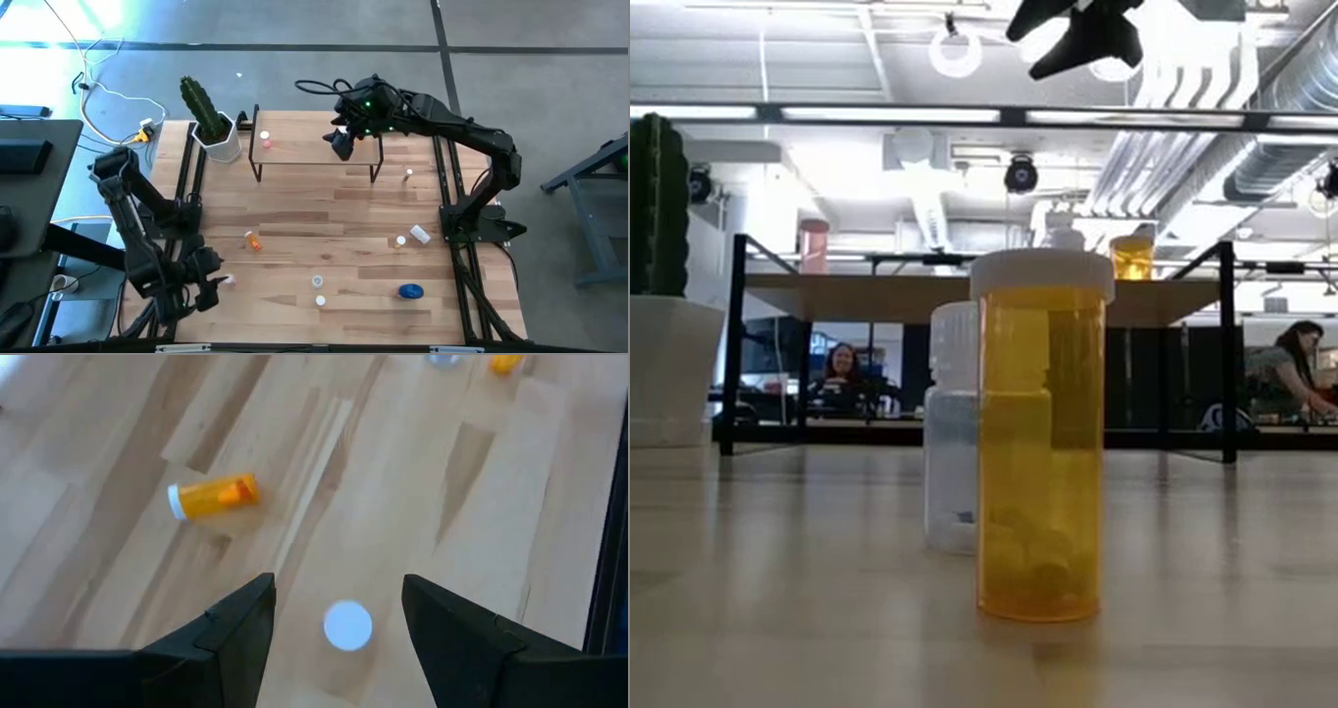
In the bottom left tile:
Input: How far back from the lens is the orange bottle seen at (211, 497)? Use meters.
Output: 0.239 meters
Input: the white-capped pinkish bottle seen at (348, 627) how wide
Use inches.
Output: 1.1 inches
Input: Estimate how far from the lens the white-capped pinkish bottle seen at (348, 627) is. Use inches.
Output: 6.8 inches
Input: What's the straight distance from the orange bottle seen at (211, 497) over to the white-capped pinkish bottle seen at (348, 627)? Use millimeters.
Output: 141 millimeters
